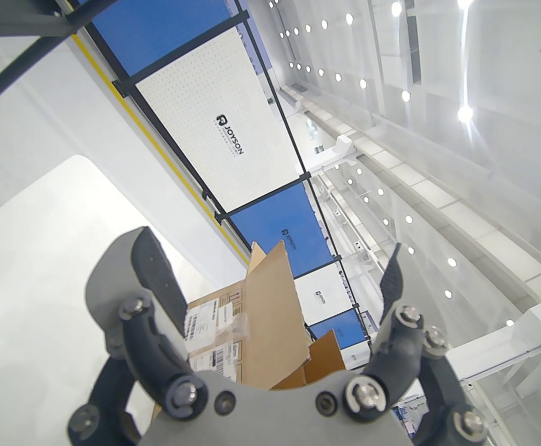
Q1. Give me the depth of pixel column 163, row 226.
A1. It's 1.77 m away.

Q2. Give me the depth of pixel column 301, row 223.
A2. It's 3.02 m away.

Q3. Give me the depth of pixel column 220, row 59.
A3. It's 1.99 m away.

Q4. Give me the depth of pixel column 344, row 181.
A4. It's 12.51 m away.

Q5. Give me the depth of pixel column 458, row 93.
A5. It's 6.94 m away.

